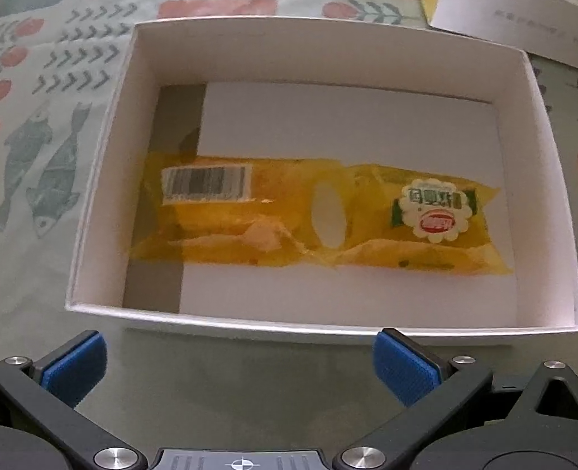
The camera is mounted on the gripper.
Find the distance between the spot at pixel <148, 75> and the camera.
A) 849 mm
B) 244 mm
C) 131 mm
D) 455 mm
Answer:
B) 244 mm
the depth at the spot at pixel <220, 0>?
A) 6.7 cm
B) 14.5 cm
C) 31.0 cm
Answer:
C) 31.0 cm
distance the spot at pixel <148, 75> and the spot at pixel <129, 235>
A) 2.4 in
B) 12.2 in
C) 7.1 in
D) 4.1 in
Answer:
D) 4.1 in
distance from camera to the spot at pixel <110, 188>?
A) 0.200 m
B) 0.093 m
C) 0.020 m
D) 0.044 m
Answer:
A) 0.200 m
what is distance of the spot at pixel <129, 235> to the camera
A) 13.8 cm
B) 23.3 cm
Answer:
B) 23.3 cm
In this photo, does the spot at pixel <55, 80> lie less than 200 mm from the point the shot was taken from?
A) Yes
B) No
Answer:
B) No
